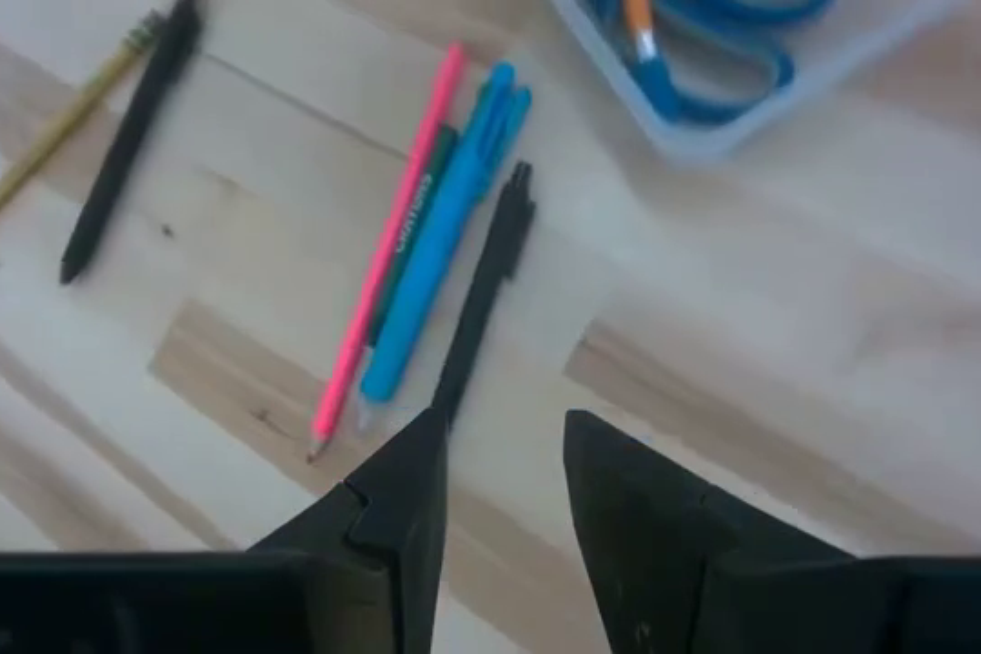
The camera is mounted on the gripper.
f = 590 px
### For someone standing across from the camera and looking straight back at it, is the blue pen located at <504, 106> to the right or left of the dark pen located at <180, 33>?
Left

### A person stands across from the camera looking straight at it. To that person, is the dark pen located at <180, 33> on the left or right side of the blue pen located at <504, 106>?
Right

